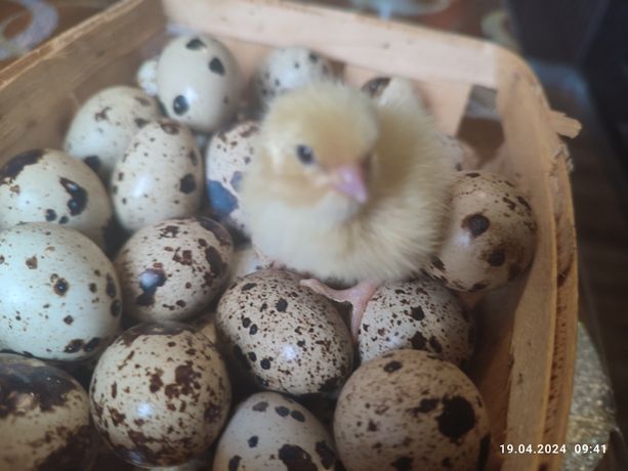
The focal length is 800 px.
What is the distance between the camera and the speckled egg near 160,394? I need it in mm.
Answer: 151 millimeters
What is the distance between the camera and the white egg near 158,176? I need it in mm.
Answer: 187 millimeters
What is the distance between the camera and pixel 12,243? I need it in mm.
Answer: 160 millimeters
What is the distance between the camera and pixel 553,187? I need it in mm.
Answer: 175 millimeters
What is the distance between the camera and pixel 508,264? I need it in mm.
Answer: 167 millimeters
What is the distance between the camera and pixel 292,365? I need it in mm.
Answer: 163 millimeters
